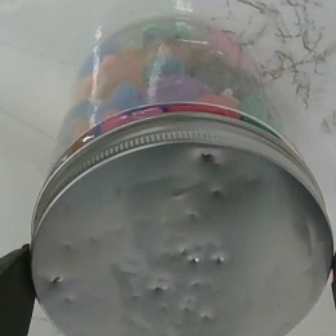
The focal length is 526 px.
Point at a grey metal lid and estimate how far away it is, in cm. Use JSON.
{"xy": [193, 191], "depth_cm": 12.9}
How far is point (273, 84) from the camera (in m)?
0.229
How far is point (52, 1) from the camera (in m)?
0.202
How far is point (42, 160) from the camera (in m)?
0.241
